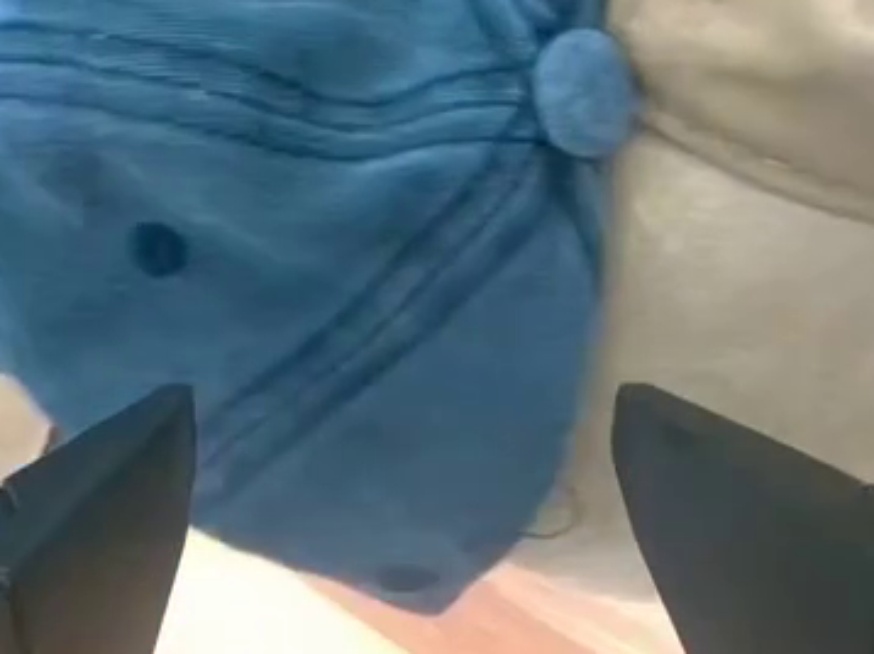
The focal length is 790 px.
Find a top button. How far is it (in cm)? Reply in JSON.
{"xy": [582, 84], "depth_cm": 11.8}
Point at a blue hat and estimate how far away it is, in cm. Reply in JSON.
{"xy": [159, 106], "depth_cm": 12.1}
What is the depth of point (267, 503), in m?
0.139
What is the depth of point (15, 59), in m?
0.125
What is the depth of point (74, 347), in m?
0.137
